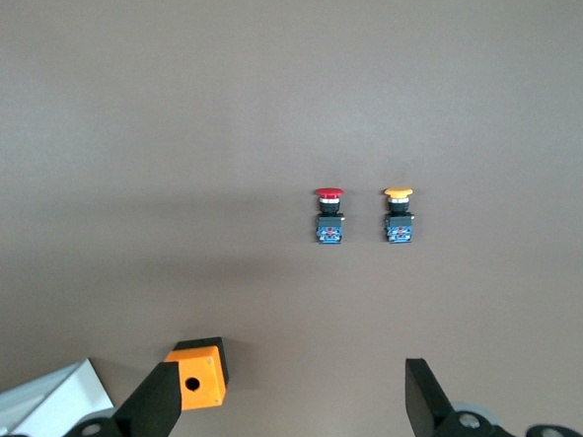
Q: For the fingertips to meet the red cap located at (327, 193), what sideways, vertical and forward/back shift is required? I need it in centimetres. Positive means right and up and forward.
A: 2.9, 6.3, 38.1
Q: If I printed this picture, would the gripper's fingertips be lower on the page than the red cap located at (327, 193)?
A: yes
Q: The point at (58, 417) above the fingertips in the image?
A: no
